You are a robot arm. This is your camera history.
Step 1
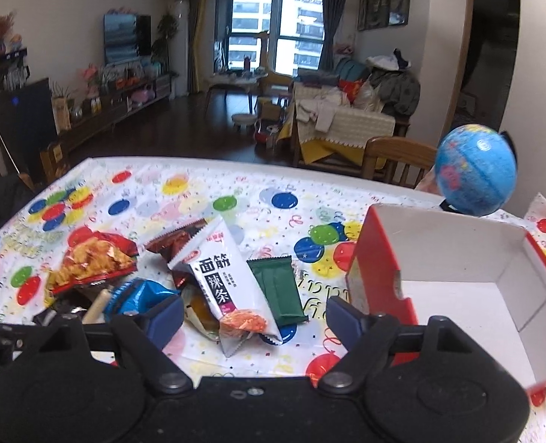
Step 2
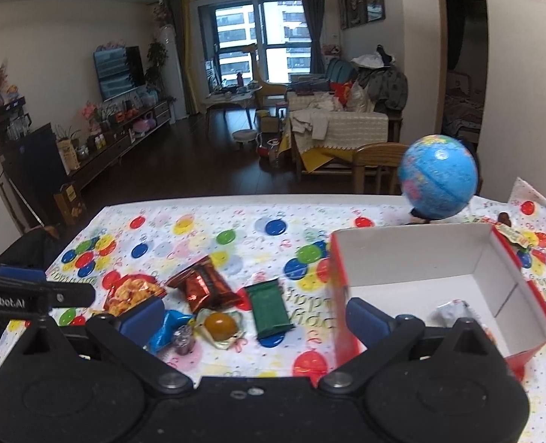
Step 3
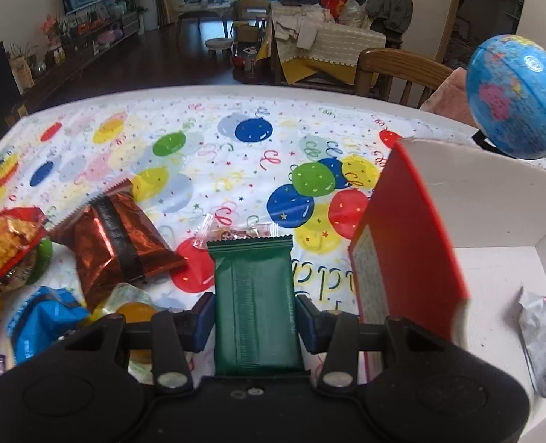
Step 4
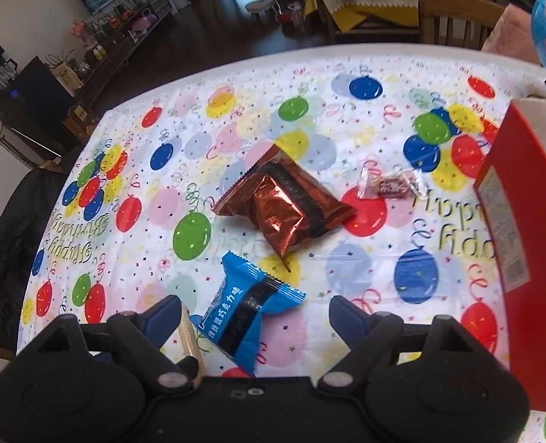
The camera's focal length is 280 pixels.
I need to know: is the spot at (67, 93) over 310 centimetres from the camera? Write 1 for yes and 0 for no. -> 0
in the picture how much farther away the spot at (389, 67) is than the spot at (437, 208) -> Just about 10.6 centimetres.
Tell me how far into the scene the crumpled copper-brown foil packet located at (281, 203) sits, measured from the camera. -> 21.4 centimetres, roughly.
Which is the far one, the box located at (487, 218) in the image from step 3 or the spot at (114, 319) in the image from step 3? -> The box located at (487, 218) in the image from step 3, I'd say.
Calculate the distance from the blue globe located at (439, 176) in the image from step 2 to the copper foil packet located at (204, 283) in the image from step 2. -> roughly 38.1 centimetres
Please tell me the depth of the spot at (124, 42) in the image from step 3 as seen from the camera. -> Depth: 294.5 centimetres.
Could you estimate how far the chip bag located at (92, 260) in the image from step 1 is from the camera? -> It's about 24.9 centimetres away.
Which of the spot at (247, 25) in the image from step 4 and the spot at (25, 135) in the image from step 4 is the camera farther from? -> I think the spot at (247, 25) in the image from step 4.
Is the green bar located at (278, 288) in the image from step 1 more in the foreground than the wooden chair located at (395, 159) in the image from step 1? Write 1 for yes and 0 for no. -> 1
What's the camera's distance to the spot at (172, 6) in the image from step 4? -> I'd estimate 303.2 centimetres.
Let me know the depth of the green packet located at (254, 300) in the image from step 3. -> Close to 13.8 centimetres.
